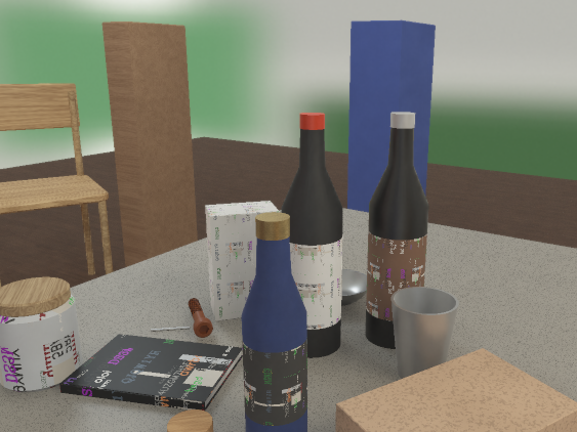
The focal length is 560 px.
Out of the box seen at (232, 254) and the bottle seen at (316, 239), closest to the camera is the bottle.
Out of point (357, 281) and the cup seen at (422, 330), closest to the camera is the cup seen at (422, 330).
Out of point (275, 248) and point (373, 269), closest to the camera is point (275, 248).
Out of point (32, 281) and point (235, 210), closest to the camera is point (32, 281).
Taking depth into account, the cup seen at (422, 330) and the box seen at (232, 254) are 298 mm apart.
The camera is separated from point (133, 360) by 688 mm.
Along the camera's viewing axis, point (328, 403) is 609 mm out.
